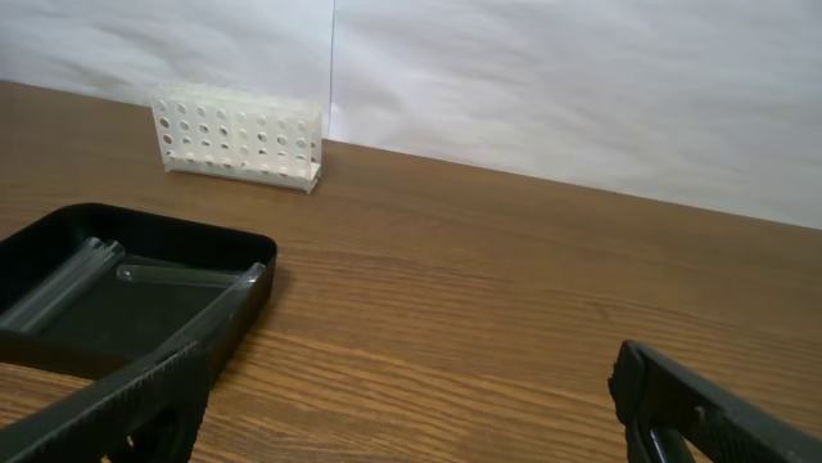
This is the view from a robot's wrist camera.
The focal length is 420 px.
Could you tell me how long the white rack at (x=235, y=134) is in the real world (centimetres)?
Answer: 19.2cm.
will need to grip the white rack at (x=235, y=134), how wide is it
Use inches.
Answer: Around 3.9in across.
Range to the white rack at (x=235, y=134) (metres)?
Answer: Maybe 0.468m.
